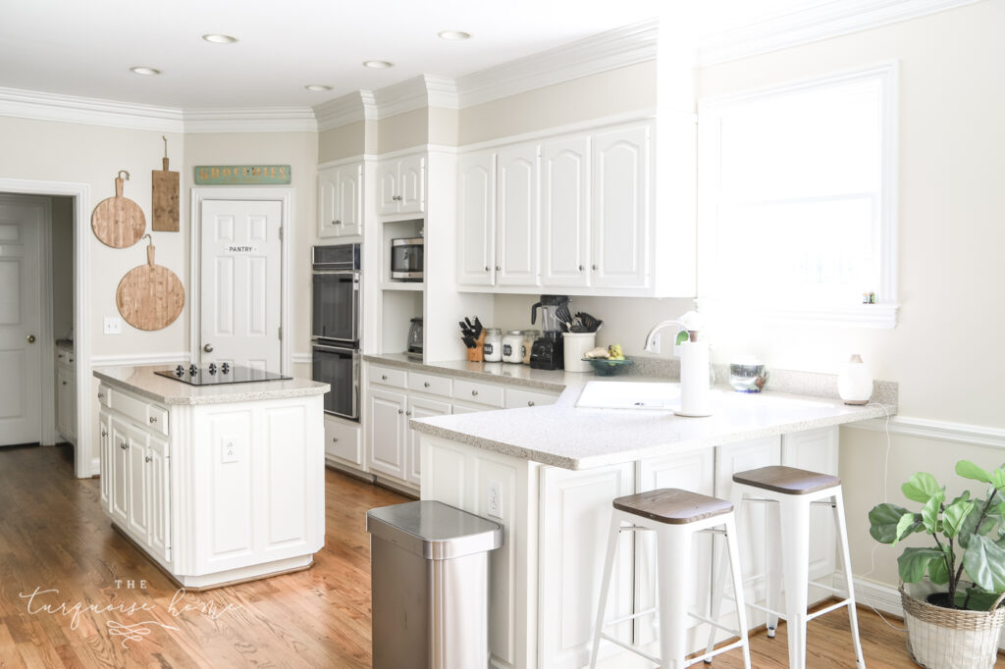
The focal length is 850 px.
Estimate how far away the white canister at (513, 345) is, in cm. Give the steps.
Edge pixels: (514, 330), (514, 364)
Physical size ≈ 20.6 cm
Size in the image = 364 − 330 = 34 px
Depth = focal length × physical size ÷ size in the image = 850 × 20.6 ÷ 34 = 515.0 cm
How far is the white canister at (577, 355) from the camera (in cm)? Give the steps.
Edge pixels: (579, 332), (579, 373)
Physical size ≈ 22.6 cm
Size in the image = 373 − 332 = 41 px
Depth = focal length × physical size ÷ size in the image = 850 × 22.6 ÷ 41 = 468.5 cm
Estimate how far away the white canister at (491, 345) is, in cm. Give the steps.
Edge pixels: (493, 327), (492, 362)
Physical size ≈ 21.8 cm
Size in the image = √((493 − 492)² + (362 − 327)²) = 35 px
Depth = focal length × physical size ÷ size in the image = 850 × 21.8 ÷ 35 = 529.4 cm
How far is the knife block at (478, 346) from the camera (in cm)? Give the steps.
Edge pixels: (483, 328), (480, 362)
Physical size ≈ 21.9 cm
Size in the image = √((483 − 480)² + (362 − 328)²) = 34 px
Depth = focal length × physical size ÷ size in the image = 850 × 21.9 ÷ 34 = 547.5 cm
